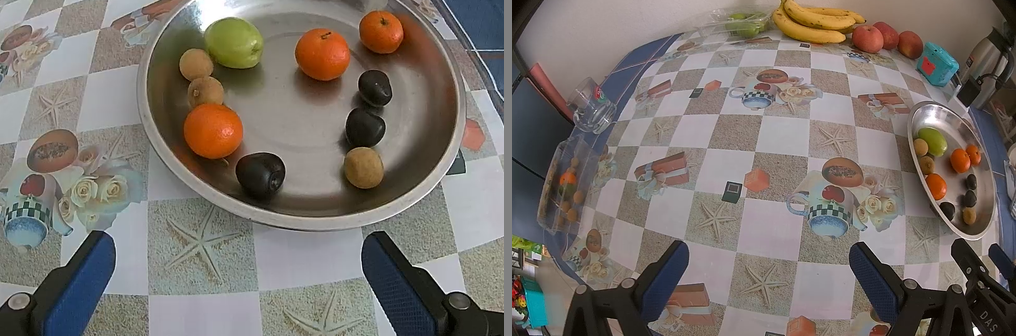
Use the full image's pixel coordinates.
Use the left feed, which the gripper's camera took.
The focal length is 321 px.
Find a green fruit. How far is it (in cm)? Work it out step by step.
Location: (234, 43)
Endpoints: (204, 43), (263, 43)
Apparent size = 263 − 204 = 59 px
Physical size ≈ 4.4 cm
Depth = focal length × physical size / apparent size = 321 × 4.4 / 59 = 23.9 cm
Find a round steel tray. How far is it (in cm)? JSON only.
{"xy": [436, 153], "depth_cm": 17.2}
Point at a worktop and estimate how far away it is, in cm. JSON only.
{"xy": [207, 314], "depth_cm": 16.6}
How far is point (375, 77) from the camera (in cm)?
20.9
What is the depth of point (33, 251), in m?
0.191
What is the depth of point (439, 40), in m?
0.205
